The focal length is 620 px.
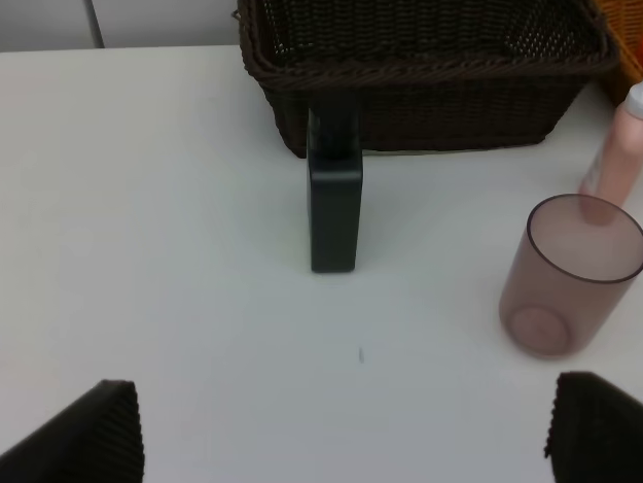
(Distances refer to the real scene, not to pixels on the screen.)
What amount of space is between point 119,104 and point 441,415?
39.9 centimetres

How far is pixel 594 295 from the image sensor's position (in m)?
0.353

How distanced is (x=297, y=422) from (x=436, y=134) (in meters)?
0.271

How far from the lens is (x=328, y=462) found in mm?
375

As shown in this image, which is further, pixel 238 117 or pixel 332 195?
pixel 238 117

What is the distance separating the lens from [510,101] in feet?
1.637

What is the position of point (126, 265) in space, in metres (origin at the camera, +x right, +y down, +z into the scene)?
(-0.145, 0.018, 0.465)

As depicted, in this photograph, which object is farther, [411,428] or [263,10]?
[263,10]

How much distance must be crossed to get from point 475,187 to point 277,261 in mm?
183

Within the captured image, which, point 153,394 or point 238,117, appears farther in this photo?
point 238,117

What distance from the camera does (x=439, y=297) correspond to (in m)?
0.455

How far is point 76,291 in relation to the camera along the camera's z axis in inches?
17.66

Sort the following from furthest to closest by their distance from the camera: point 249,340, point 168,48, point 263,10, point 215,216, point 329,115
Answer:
point 168,48
point 263,10
point 215,216
point 249,340
point 329,115

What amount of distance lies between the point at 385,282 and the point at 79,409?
36.8cm

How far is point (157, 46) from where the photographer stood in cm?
67.5

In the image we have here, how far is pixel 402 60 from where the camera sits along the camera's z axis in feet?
2.068

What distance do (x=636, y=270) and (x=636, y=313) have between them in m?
0.118

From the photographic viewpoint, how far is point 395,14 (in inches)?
23.94

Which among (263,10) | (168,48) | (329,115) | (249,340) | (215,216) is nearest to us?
(329,115)

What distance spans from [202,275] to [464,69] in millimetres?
247

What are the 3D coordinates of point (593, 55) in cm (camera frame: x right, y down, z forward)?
(20.9, -14.3, 48.2)

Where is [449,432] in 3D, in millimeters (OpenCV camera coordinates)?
(79, 119, 389)

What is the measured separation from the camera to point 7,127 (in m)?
0.558
